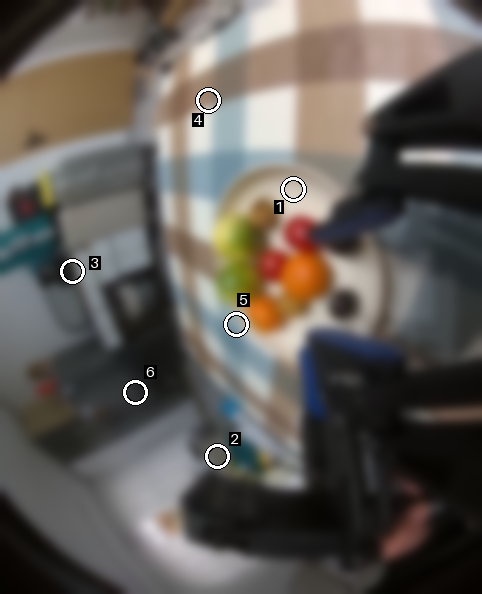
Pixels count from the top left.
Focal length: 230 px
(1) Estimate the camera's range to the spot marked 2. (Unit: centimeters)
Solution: roughly 115.0 centimetres
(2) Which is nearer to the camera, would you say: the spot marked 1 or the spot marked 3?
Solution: the spot marked 1
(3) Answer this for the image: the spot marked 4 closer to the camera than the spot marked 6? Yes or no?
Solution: yes
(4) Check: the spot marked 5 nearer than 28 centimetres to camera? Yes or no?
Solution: no
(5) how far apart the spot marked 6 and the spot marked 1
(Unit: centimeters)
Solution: roughly 294.0 centimetres
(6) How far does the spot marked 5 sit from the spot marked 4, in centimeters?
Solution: roughly 33.3 centimetres
